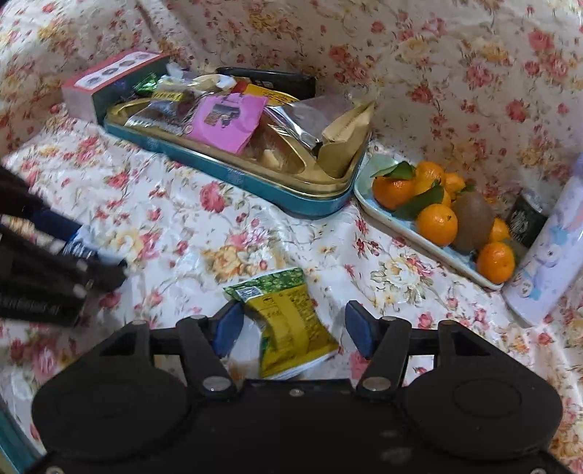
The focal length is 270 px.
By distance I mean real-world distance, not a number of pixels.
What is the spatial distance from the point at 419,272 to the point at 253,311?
14.3 centimetres

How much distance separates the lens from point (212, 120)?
0.761 ft

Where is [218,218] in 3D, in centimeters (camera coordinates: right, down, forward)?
(-6.2, -1.7, 20.6)

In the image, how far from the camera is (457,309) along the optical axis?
19.1cm

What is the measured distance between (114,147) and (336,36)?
276 mm

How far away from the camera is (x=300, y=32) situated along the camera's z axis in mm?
263

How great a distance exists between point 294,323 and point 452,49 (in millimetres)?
290

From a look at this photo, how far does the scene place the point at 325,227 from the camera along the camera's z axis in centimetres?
21.9

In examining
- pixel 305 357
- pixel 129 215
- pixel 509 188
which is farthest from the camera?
pixel 509 188

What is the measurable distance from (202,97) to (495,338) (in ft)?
1.184

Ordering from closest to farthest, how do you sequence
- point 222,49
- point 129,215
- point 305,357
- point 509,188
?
point 305,357, point 129,215, point 509,188, point 222,49

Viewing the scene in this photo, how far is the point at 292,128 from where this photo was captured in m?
0.241

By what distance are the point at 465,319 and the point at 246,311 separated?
0.557ft

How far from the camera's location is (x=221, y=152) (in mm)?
218

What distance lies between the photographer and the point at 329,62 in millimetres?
284

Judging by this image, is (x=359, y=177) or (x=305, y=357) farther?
(x=359, y=177)

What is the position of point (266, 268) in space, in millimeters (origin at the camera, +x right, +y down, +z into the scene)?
(-22, 20, 187)

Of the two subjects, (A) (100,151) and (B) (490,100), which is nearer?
(B) (490,100)

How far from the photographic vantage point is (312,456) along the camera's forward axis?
0.121 ft

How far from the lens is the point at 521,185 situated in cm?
24.4

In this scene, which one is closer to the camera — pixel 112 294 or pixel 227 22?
pixel 112 294

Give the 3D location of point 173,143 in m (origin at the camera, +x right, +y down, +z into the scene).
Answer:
(-0.115, -0.089, 0.222)

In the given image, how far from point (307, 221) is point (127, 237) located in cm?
14.4
